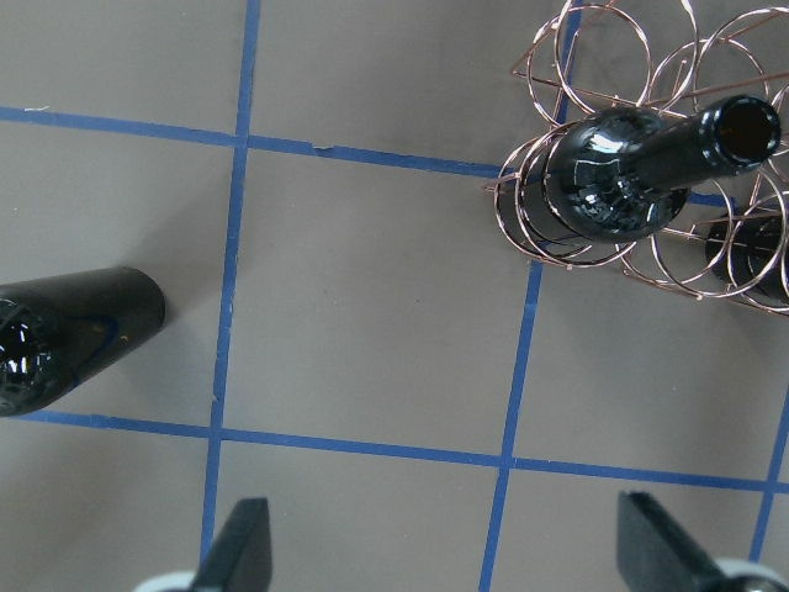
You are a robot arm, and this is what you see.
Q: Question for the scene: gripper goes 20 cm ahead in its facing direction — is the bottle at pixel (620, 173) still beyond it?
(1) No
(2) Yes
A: 1
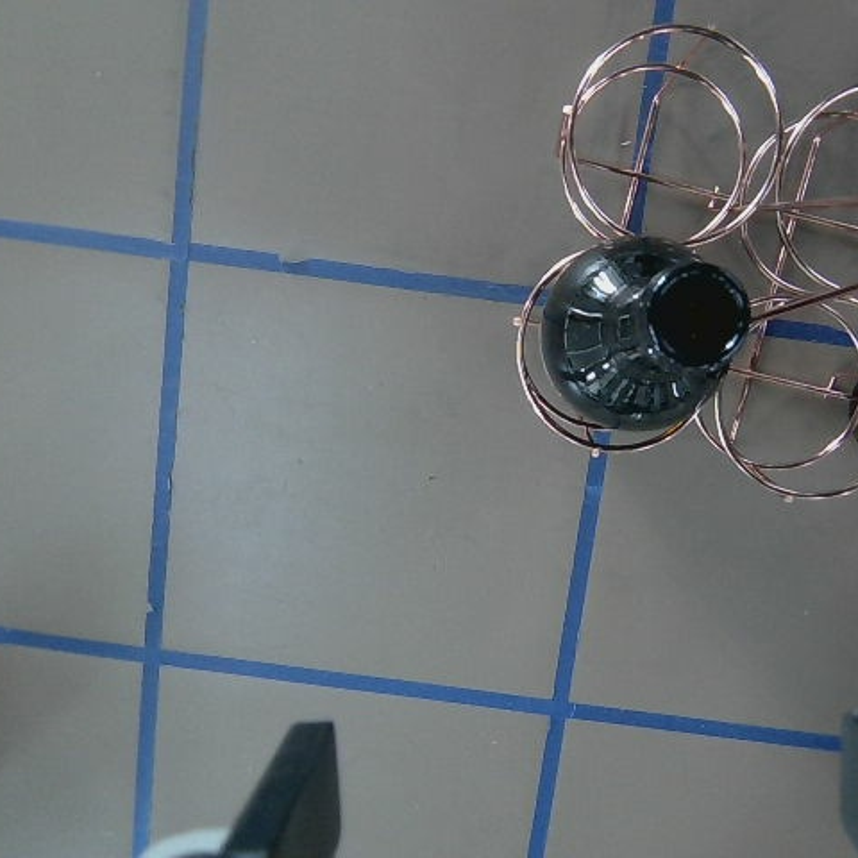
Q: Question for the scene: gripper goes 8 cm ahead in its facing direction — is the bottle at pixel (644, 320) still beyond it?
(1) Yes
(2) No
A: 2
